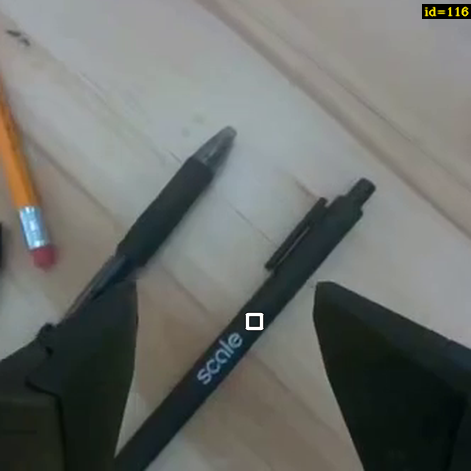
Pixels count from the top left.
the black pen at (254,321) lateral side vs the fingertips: Right.
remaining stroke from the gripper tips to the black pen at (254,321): 3 centimetres.
